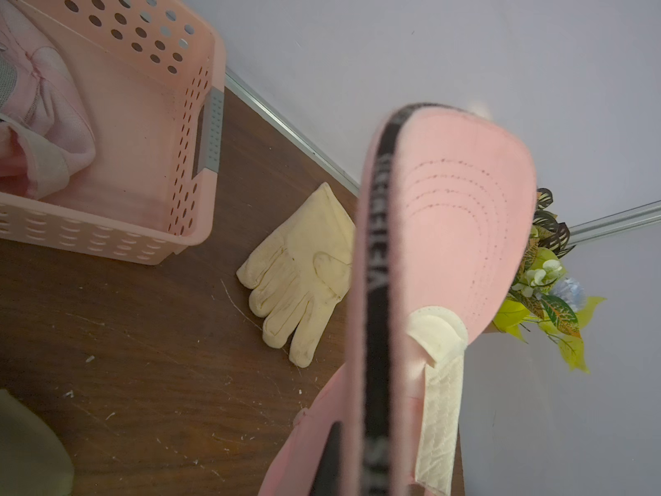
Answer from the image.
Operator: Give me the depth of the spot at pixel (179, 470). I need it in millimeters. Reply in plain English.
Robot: The spot at pixel (179, 470) sits 227 mm from the camera.
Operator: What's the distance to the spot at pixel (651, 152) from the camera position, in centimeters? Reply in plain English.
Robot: From the lens, the spot at pixel (651, 152) is about 39.9 cm away.
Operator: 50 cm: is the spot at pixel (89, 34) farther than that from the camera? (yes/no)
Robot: No
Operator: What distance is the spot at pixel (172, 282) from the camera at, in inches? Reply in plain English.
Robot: The spot at pixel (172, 282) sits 10.6 in from the camera.
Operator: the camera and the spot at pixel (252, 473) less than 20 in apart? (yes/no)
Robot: Yes
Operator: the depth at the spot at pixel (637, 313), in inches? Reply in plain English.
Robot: Along the camera's viewing axis, the spot at pixel (637, 313) is 17.9 in out.
